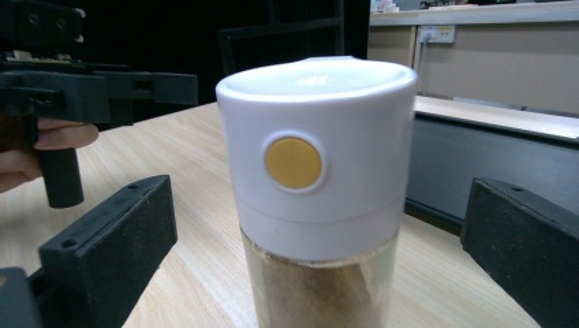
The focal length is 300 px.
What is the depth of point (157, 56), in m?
1.22
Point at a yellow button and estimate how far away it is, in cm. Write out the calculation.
Location: (292, 156)
Endpoints: (273, 142), (313, 182)
Span in pixels = √((313 - 273)² + (182 - 142)²) = 57 px
True span ≈ 1.6 cm
Depth = focal length × true span / span in pixels = 300 × 1.6 / 57 = 8.4 cm
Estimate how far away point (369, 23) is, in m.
1.57
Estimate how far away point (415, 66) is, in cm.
164.0
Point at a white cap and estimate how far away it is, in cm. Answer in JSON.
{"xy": [318, 112], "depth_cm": 7.7}
